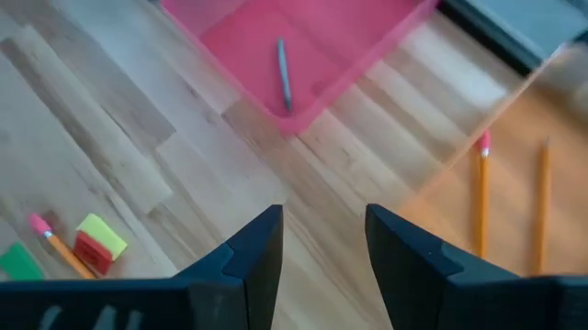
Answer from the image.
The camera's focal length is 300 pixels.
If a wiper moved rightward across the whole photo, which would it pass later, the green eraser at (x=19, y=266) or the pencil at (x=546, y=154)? The pencil.
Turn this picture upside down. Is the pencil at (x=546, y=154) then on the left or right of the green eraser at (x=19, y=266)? Left.
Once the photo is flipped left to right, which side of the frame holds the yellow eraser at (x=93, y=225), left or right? Right.
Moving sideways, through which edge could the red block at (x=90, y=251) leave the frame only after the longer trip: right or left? Right.
